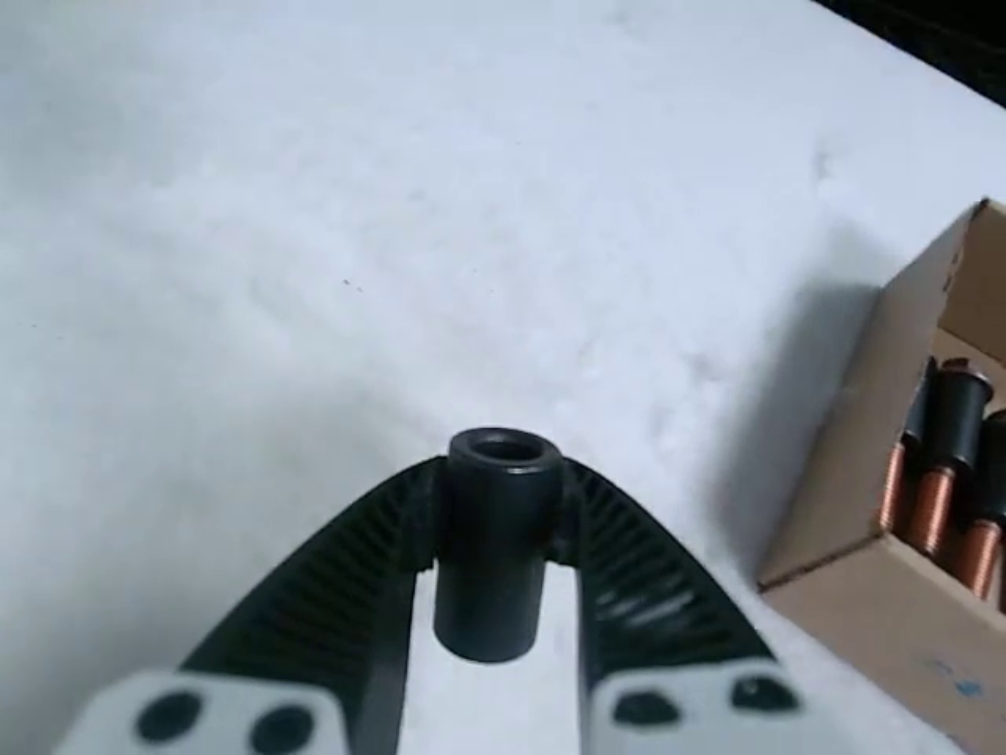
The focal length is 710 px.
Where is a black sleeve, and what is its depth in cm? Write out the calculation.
Pixel: (495, 543)
Edge pixels: (487, 663), (510, 429)
Apparent size = √((510 - 487)² + (663 - 429)²) = 235 px
Real size ≈ 4.2 cm
Distance from the camera = focal length · real size / apparent size = 710 · 4.2 / 235 = 12.7 cm
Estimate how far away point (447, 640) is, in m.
0.129
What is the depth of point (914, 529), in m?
0.209
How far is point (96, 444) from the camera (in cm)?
17.9
